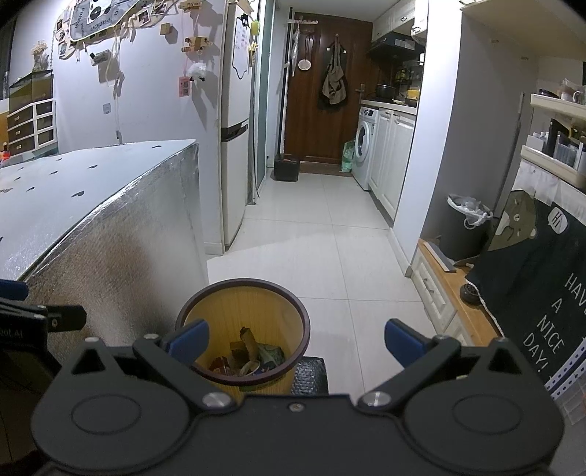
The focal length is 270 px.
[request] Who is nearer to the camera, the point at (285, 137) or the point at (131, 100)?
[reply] point at (131, 100)
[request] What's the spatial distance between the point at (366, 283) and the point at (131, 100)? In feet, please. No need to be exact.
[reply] 5
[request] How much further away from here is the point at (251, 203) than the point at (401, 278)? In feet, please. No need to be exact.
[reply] 2
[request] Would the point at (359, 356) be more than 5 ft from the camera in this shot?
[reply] no
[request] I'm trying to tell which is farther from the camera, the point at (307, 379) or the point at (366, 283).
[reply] point at (366, 283)
